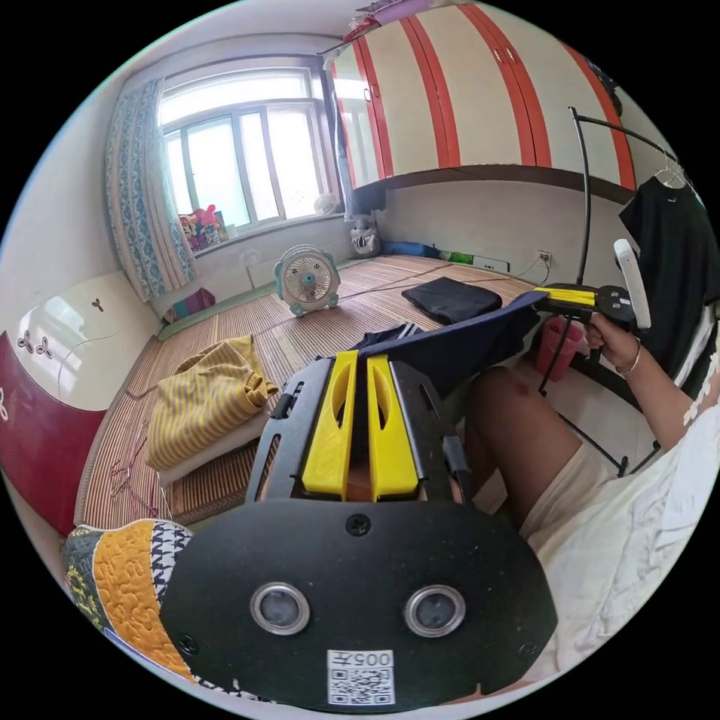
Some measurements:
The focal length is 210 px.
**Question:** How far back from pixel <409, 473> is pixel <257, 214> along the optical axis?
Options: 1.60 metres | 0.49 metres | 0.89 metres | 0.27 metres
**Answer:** 1.60 metres

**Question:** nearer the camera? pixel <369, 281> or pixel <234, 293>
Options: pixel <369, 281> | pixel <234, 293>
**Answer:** pixel <369, 281>

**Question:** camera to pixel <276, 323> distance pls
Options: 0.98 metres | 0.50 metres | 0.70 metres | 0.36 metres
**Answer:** 0.98 metres

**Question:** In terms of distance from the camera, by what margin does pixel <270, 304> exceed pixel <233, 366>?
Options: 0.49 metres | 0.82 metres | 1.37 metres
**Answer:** 0.82 metres

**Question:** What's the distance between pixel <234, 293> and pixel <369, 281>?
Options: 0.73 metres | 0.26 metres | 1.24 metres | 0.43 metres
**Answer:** 1.24 metres

